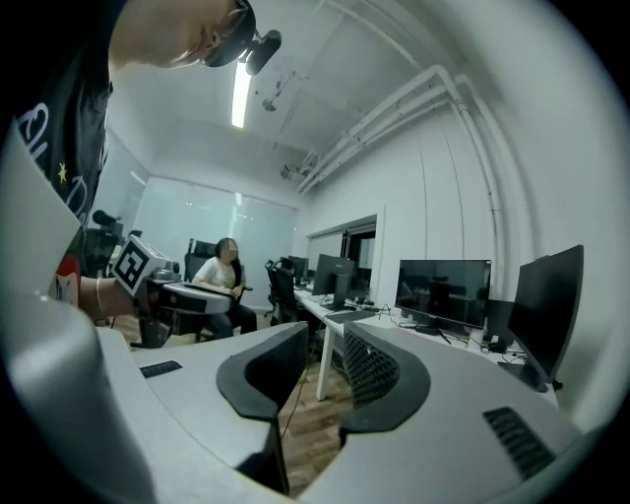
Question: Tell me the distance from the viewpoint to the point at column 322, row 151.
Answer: About 2.534 metres.

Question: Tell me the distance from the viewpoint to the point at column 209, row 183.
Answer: About 2.573 metres.

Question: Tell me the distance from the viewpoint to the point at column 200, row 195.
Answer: About 2.535 metres.

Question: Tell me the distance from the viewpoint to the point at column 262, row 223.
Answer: About 3.181 metres.

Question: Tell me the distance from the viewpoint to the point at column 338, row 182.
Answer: About 2.672 metres.

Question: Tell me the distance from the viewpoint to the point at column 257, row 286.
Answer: About 3.083 metres.

